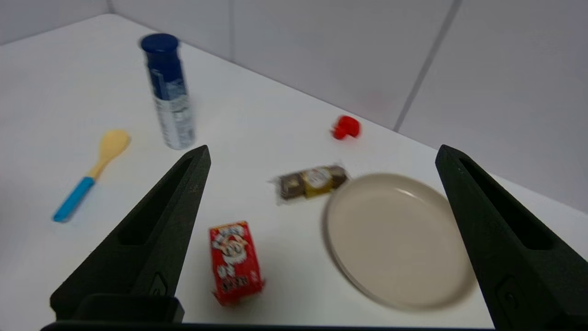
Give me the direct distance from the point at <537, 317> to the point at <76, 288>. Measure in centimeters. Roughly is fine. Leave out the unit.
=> 11
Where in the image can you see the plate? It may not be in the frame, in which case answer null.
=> <398, 239>
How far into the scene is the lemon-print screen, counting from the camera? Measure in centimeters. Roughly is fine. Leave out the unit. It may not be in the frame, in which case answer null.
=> null
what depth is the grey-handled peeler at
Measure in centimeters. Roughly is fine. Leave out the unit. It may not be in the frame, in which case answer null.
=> null
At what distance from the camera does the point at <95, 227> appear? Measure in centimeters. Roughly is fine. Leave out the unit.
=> 39
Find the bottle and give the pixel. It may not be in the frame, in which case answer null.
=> <167, 91>
